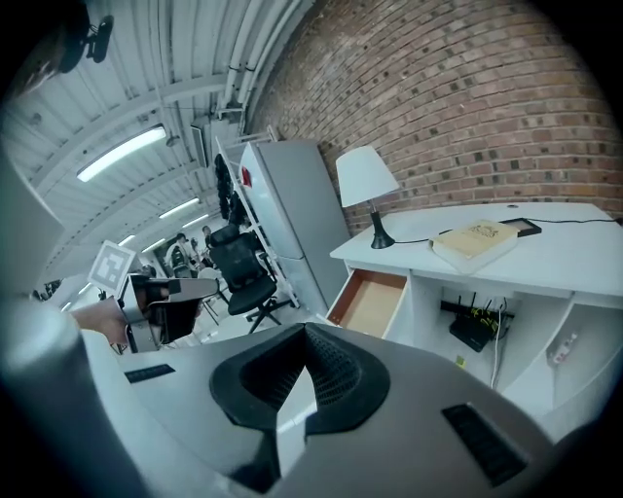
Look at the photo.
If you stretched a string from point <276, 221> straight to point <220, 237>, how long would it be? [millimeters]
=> About 906 millimeters, straight-line.
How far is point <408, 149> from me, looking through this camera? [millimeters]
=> The camera is 653 millimeters from point <408, 149>.
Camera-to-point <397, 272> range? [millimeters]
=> It's roughly 499 millimeters from the lens.
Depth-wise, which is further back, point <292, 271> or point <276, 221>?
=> Point <292, 271> is deeper.
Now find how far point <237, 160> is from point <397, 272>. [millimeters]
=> Looks like 1856 millimeters.
